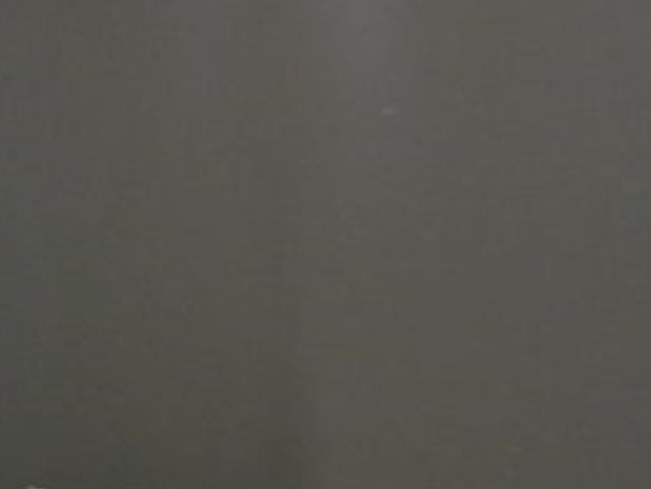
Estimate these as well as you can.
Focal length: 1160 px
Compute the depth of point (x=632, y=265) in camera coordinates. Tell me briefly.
Relative to the camera, point (x=632, y=265) sits at a depth of 335mm.
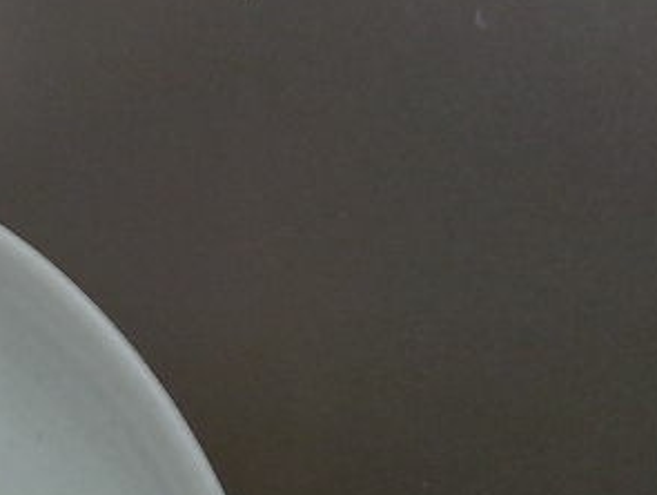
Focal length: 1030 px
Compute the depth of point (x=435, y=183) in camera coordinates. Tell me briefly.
Relative to the camera, point (x=435, y=183) sits at a depth of 218mm.
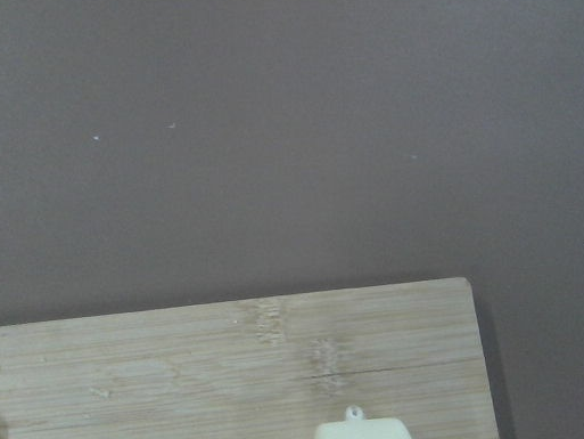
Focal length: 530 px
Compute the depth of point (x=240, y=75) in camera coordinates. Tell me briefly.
Relative to the camera, point (x=240, y=75) sits at a depth of 263mm.
